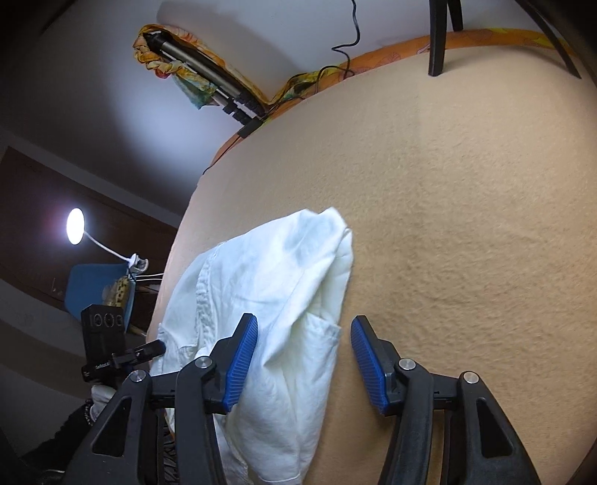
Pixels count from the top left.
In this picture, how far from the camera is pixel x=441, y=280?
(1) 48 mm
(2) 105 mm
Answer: (2)
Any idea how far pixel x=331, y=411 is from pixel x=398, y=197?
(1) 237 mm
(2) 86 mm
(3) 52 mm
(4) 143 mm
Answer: (4)
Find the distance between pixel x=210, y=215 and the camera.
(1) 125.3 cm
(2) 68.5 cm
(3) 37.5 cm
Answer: (3)
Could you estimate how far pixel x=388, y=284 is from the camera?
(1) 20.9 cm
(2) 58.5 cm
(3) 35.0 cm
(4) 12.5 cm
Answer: (4)
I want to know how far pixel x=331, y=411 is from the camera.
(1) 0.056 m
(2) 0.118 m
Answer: (2)
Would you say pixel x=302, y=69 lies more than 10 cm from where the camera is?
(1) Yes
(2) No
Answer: (1)
